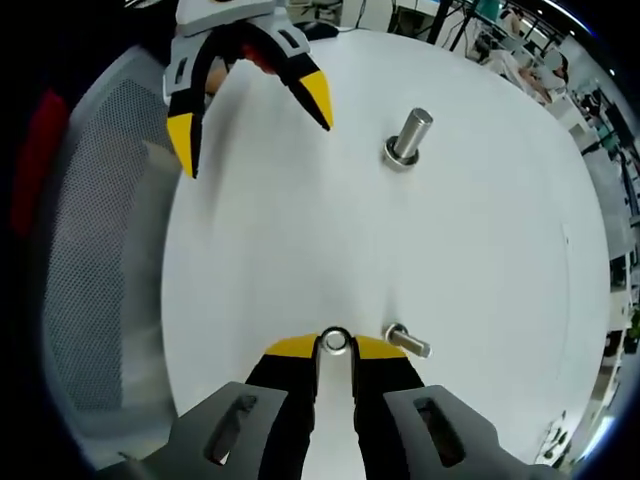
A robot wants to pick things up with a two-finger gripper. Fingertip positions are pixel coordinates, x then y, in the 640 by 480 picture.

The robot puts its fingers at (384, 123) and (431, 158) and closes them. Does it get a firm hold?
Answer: Yes

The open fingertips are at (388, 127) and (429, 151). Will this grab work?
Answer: Yes

